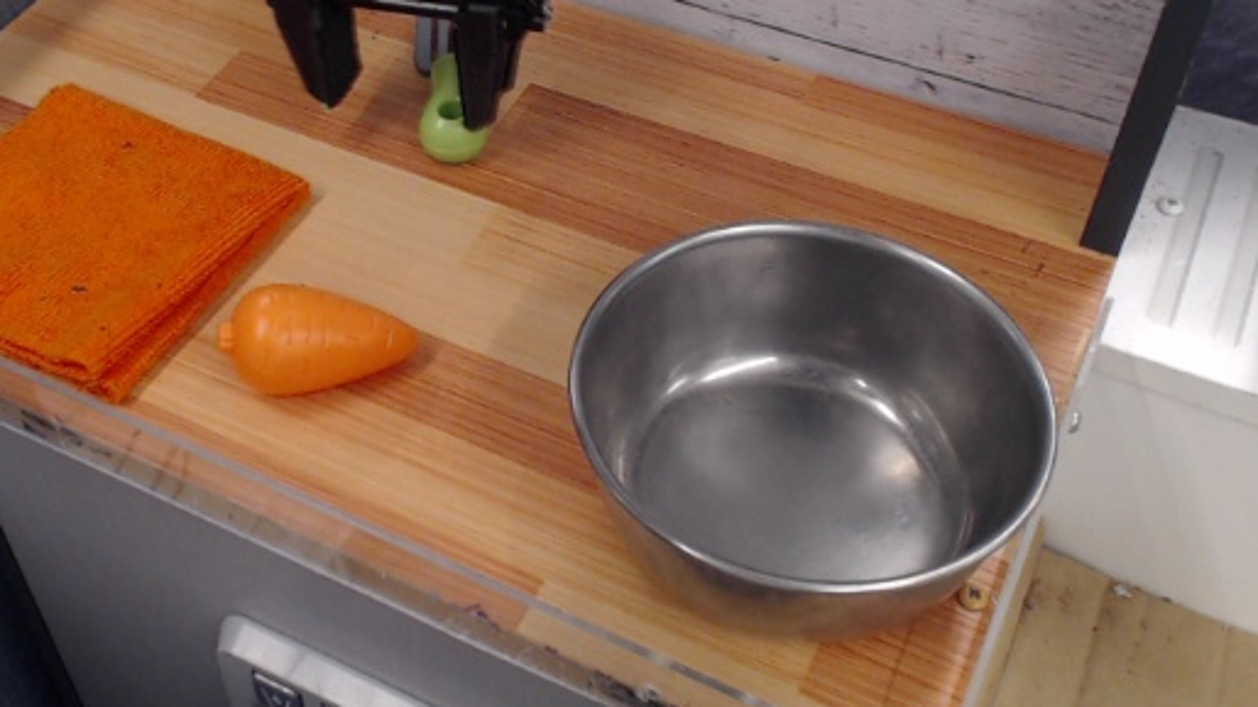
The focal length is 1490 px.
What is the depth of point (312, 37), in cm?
48.7
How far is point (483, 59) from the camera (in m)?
0.47
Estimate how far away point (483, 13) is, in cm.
45.8
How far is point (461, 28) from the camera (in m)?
0.46
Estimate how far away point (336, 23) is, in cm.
50.4
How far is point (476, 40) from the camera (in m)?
0.47
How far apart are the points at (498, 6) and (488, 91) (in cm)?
3.3
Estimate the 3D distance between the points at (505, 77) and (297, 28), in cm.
7.1
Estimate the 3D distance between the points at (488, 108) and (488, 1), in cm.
4.1
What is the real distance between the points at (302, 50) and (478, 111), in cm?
6.2
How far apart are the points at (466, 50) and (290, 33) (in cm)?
6.2
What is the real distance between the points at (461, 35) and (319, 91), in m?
0.06
